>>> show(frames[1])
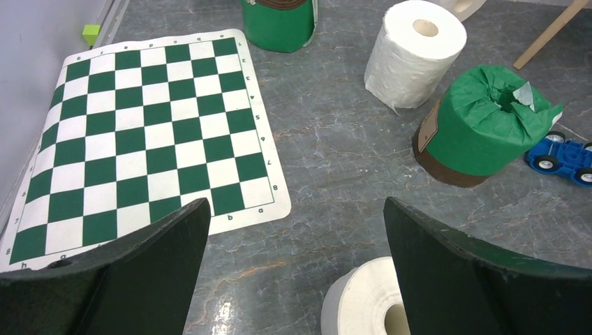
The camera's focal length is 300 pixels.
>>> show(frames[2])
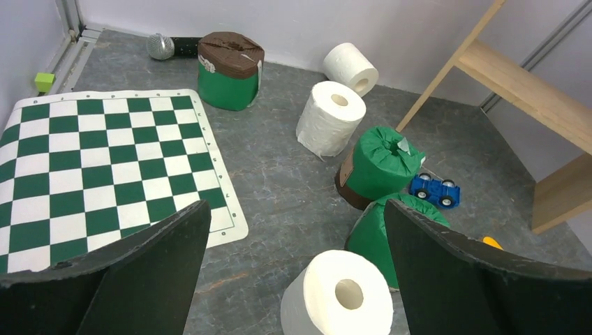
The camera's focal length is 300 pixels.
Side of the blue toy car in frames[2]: right.
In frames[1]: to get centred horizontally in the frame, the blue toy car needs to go left.
